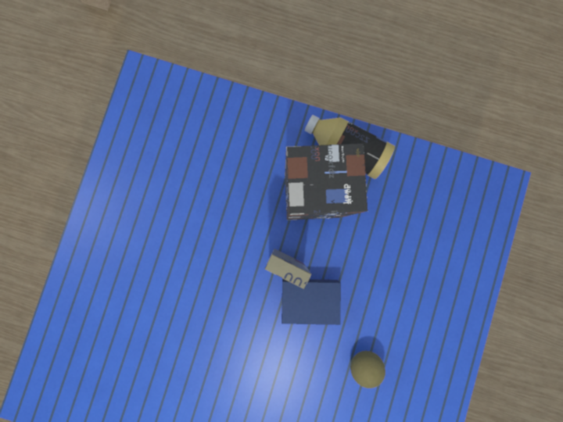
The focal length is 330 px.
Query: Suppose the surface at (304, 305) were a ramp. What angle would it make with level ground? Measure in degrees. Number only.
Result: 0
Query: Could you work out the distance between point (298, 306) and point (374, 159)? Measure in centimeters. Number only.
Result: 27.4
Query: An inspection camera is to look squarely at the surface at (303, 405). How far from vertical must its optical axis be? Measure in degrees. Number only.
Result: 0
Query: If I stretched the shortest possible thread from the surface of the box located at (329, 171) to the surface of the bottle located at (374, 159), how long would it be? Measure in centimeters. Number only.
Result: 1.3
